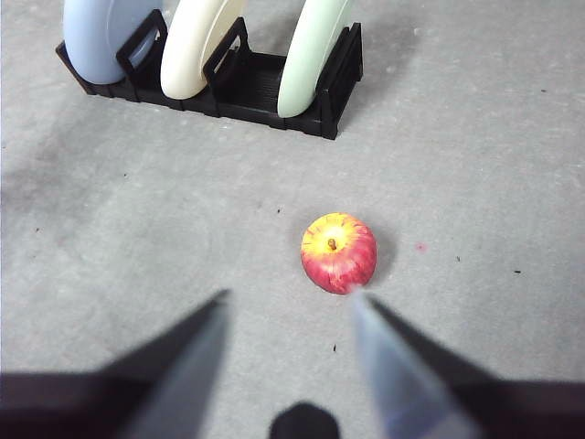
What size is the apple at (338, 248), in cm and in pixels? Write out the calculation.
Real size ≈ 7.4 cm
Opposite edges: (338, 212), (338, 293)
Size in pixels = 293 − 212 = 81 px
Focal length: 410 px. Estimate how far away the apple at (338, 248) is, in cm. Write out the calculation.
Distance = focal length × real size / size in pixels = 410 × 7.4 / 81 = 37.5 cm
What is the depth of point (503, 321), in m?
0.368
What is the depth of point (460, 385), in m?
0.074
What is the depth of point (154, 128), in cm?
56.7
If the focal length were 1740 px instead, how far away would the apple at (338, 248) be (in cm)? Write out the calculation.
Distance = focal length × real size / size in pixels = 1740 × 7.4 / 81 = 159.0 cm
